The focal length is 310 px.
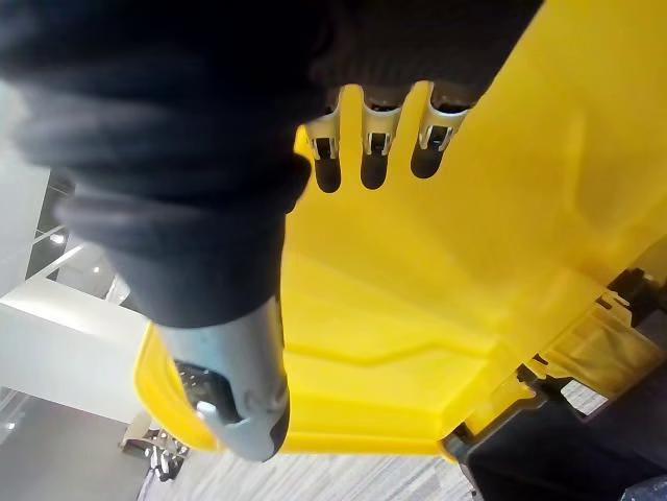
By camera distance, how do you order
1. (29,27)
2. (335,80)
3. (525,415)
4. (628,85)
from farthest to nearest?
(525,415) > (628,85) > (335,80) > (29,27)

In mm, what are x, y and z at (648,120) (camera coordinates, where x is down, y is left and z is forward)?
(-93, -214, 203)

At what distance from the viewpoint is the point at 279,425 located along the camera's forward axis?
7.7 centimetres

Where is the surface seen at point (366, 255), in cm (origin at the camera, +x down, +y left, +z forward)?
(-0.4, -3.0, 22.7)

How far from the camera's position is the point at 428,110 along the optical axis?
0.12m

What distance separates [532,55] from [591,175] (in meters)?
0.10

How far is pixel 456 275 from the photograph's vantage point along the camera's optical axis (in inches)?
9.52

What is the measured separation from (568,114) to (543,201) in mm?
57

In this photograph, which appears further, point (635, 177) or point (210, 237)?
point (635, 177)

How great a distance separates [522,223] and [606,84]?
0.10 metres

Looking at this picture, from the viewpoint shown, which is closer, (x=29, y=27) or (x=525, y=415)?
(x=29, y=27)

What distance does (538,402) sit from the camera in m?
0.26

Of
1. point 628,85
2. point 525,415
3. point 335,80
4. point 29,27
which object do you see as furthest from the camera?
point 525,415

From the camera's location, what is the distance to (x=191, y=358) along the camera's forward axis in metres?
0.06

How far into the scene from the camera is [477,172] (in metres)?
0.21

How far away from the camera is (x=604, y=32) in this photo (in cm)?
18.0

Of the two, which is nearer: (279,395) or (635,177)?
(279,395)

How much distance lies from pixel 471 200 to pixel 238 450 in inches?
8.22

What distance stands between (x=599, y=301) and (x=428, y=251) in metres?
0.14

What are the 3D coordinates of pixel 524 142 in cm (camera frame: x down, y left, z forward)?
(-7.7, -13.0, 20.5)

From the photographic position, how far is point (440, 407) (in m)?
0.30

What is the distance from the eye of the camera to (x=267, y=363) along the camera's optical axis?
0.07 m

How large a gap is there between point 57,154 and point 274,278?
0.04 meters
